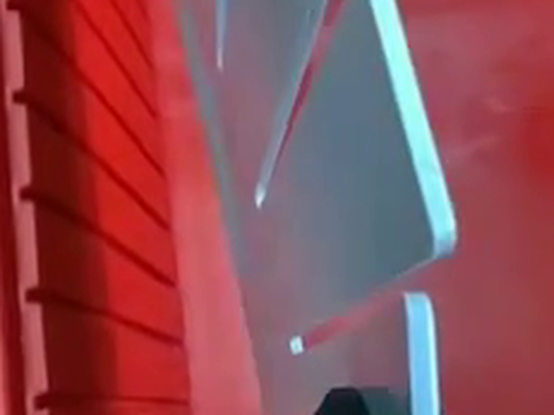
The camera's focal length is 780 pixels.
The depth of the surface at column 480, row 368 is 39 cm.
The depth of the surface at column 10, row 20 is 24 cm.
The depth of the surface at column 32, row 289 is 22 cm.
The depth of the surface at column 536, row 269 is 39 cm.
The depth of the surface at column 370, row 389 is 9 cm.
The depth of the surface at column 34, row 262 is 22 cm.
